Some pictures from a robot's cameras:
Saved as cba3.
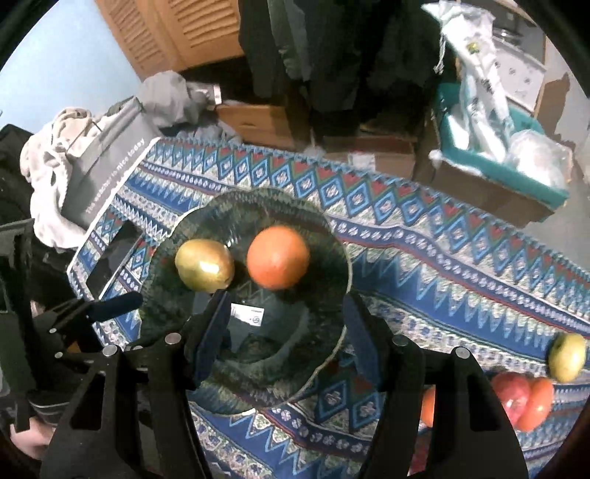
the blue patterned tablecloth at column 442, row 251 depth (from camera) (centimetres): 20.0
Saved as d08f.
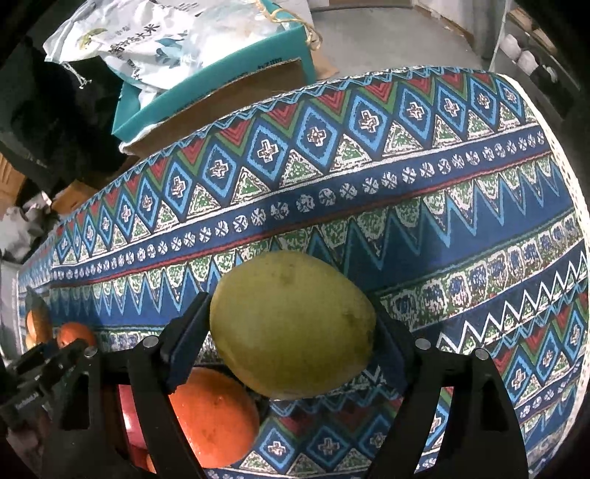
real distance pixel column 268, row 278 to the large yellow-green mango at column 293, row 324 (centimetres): 2.1
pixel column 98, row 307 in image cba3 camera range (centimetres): 14.1
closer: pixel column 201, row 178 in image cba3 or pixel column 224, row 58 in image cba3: pixel column 201, row 178 in image cba3
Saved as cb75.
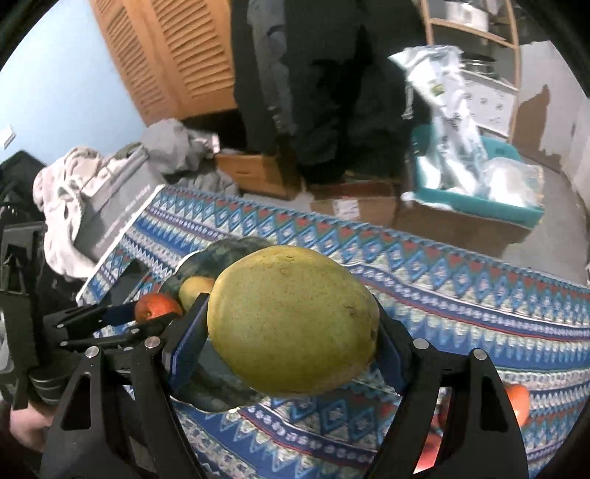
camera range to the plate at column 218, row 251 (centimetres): 33.3
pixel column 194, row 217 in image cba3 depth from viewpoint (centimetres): 28.0
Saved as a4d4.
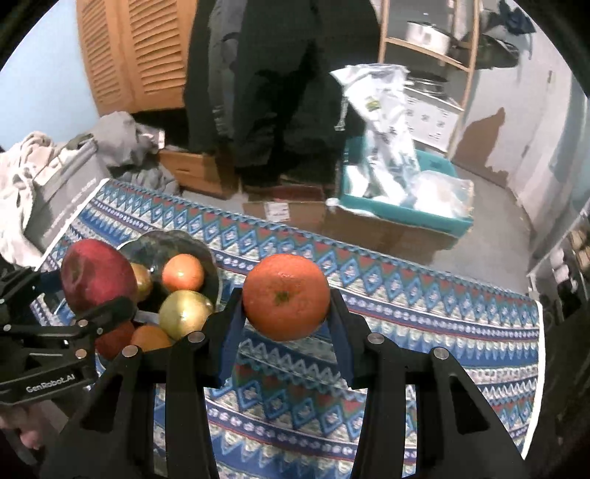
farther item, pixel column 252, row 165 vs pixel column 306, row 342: pixel column 252, row 165
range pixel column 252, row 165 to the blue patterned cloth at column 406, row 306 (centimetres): 48.9
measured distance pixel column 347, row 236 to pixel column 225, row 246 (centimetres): 32.1
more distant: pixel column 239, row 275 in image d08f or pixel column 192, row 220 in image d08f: pixel column 192, row 220 in image d08f
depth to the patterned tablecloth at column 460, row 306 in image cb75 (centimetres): 22.0
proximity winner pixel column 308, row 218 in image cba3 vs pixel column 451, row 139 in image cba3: pixel column 308, row 218 in image cba3
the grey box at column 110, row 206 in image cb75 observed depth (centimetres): 46.5
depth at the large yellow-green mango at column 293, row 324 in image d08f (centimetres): 8.1
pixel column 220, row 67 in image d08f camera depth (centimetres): 24.6
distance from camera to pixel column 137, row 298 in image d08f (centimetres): 16.3
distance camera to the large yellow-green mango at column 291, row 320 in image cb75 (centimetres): 8.1
